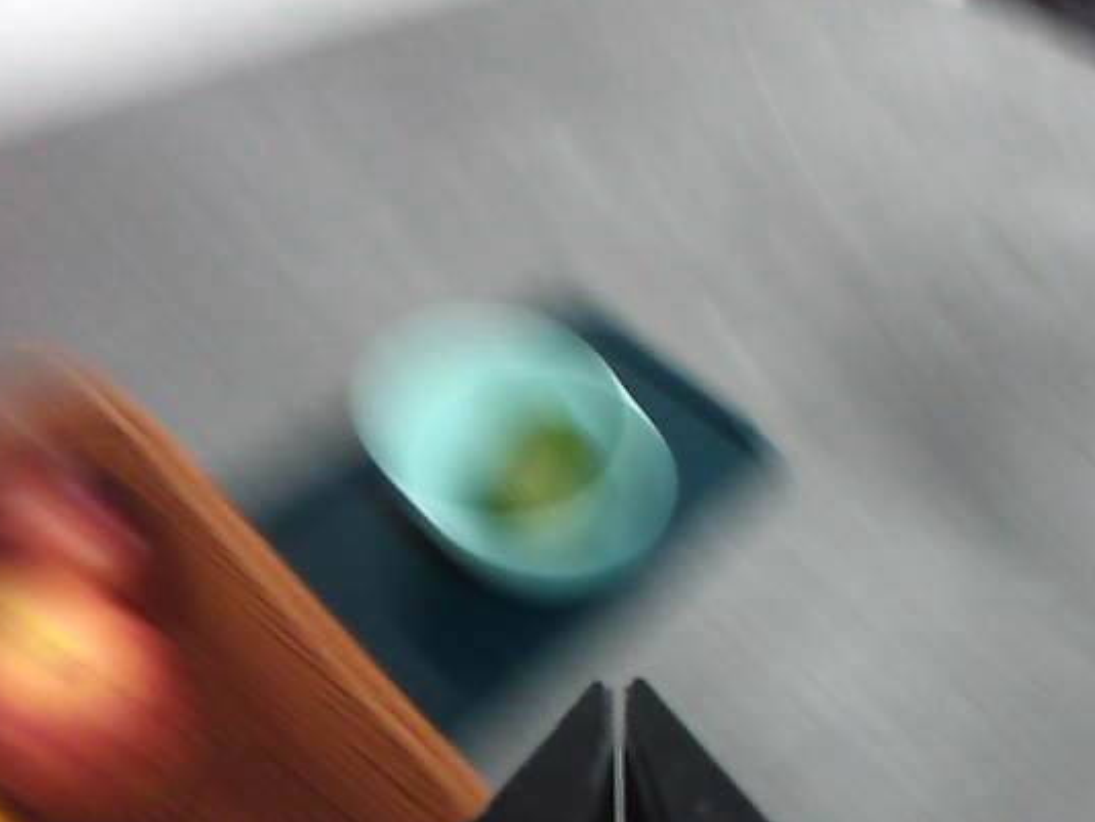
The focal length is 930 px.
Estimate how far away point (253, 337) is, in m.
0.532
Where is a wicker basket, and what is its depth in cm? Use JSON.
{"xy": [329, 790], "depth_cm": 35.2}
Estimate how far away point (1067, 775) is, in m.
0.404
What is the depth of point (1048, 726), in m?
0.419
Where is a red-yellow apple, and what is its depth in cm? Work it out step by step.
Pixel: (74, 710)
Edge pixels: (74, 577), (74, 816)
Size in pixels = 816 − 577 = 239 px
Physical size ≈ 8.3 cm
Depth = focal length × physical size / size in pixels = 930 × 8.3 / 239 = 32.3 cm
